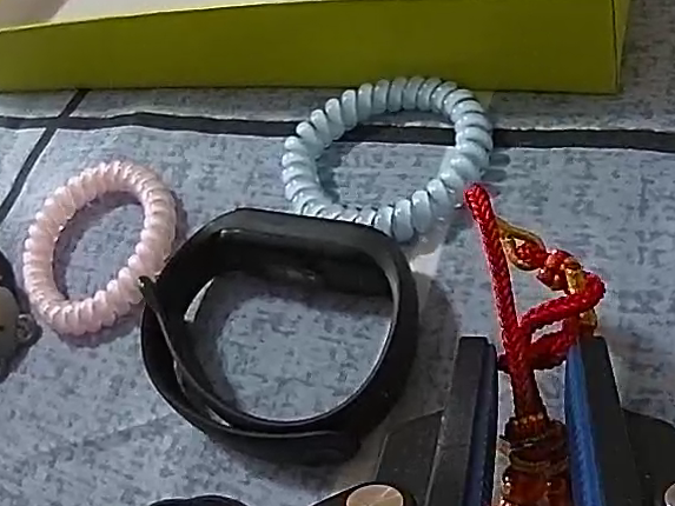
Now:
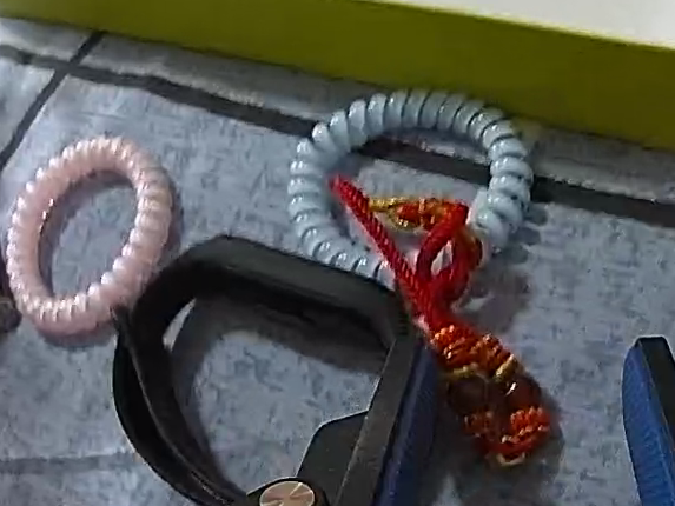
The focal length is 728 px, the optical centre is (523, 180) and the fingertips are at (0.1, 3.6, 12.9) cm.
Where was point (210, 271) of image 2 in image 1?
[222, 242]
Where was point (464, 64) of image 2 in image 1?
[416, 45]
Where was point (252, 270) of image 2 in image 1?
[261, 232]
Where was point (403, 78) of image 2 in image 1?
[367, 71]
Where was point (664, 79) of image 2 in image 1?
[588, 31]
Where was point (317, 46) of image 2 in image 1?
[287, 58]
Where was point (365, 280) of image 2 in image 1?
[362, 227]
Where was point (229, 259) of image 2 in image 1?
[239, 226]
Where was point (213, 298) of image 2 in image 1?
[226, 275]
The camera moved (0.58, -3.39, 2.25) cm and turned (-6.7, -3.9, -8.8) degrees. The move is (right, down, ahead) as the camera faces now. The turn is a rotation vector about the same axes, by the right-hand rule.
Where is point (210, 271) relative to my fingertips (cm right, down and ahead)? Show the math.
In image 1: (222, 242)
Lens distortion: large, but it has little effect on this depth
Corrected for the turn = (222, 242) rotated by (6.7, 3.9, 8.8) degrees = (279, 115)
Parallax in y = 115 − 271 = -156 px
Pixels from centre = 115 − 180 = -65 px
Depth = (focal length × move down − pixels from centre × move ahead) ÷ parallax = (728 × (-3.39) − (-65) × 2.25) ÷ (-156) = (-2467.92 − (-146.25)) ÷ (-156) = -2321.67 ÷ (-156) = 14.9 cm
Right of the camera ≈ -6.9 cm
Down from the camera ≈ 2.0 cm
From the fingertips = (right, down, depth) − fingertips = (-6.9, 2.0, 14.9) − (0.1, 3.6, 12.9) = (-7.0, -1.6, 2.0) cm
Would closing now pinch that exact spot? no
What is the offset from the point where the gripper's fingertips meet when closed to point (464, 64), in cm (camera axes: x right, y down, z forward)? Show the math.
In image 1: (416, 45)
Lens distortion: small
Corrected for the turn = (416, 45) rotated by (6.7, 3.9, 8.8) degrees = (493, -55)
Parallax in y = -55 − 64 = -119 px
Pixels from centre = -55 − 180 = -235 px
Depth = (focal length × move down − pixels from centre × move ahead) ÷ parallax = (728 × (-3.39) − (-235) × 2.25) ÷ (-119) = (-2467.92 − (-528.75)) ÷ (-119) = -1939.17 ÷ (-119) = 16.3 cm
Right of the camera = (x − centre x) × depth ÷ focal length = (464 − 523) × 16.3 ÷ 728 = -1.3 cm
Down from the camera = (y − centre y) × depth ÷ focal length = (64 − 180) × 16.3 ÷ 728 = -2.6 cm
From the fingertips = (right, down, depth) − fingertips = (-1.3, -2.6, 16.3) − (0.1, 3.6, 12.9) = (-1.4, -6.2, 3.4) cm
Would closing now pinch that exact spot? no
